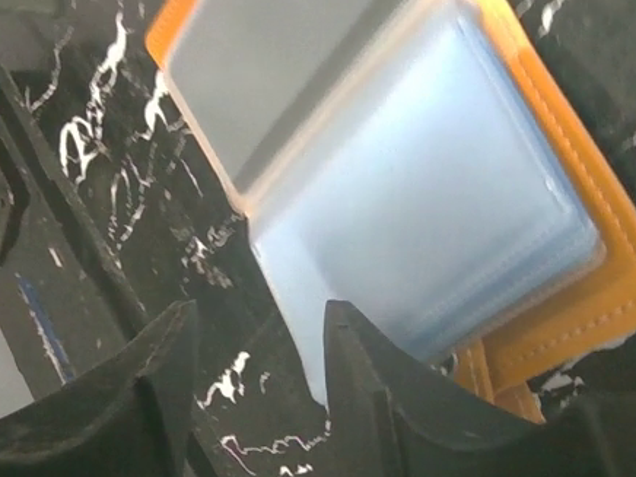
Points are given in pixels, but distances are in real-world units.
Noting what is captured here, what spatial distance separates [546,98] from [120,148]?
0.182m

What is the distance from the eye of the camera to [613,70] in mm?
131

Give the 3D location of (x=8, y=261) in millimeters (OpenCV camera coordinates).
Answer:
(-188, 14, 369)

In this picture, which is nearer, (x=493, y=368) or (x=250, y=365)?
(x=493, y=368)

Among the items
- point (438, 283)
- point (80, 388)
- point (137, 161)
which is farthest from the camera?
point (137, 161)

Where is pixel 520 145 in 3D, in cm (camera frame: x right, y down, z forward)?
(3.9, -1.8, 12.7)

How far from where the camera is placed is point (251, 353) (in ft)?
0.745

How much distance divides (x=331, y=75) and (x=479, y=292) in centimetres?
6.8

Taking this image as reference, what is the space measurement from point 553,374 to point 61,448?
12.2 cm

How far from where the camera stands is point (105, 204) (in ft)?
0.910

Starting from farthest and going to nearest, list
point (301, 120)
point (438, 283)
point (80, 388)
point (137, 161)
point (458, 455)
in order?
point (137, 161)
point (301, 120)
point (438, 283)
point (80, 388)
point (458, 455)

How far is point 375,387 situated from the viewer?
0.090 meters

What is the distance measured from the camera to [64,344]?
342mm

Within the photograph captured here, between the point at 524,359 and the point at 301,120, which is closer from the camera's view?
the point at 524,359

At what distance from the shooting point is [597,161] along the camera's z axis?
13.0 cm

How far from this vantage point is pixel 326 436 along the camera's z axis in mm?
209

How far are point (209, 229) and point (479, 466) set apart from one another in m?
0.192

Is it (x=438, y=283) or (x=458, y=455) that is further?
(x=438, y=283)

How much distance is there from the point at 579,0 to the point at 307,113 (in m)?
0.070

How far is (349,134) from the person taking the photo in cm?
16.1

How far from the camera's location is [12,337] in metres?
0.383

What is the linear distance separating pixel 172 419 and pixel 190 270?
5.44 inches

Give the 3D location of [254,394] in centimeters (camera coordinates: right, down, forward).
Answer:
(-2.4, 5.7, 23.1)
